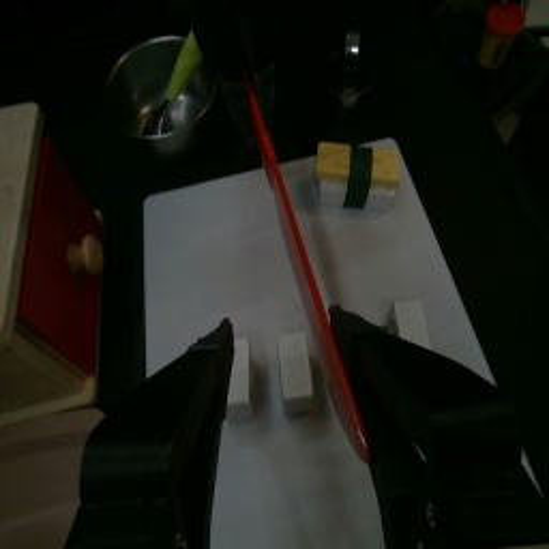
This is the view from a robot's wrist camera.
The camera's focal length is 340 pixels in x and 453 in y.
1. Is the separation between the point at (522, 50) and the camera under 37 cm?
No
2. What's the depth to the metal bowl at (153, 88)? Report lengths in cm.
39.1 cm
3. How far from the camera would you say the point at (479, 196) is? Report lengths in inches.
13.4 in
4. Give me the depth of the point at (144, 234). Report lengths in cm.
33.2 cm
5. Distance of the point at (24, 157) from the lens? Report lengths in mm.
229 mm
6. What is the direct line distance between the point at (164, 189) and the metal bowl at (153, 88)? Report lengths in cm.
10.7 cm
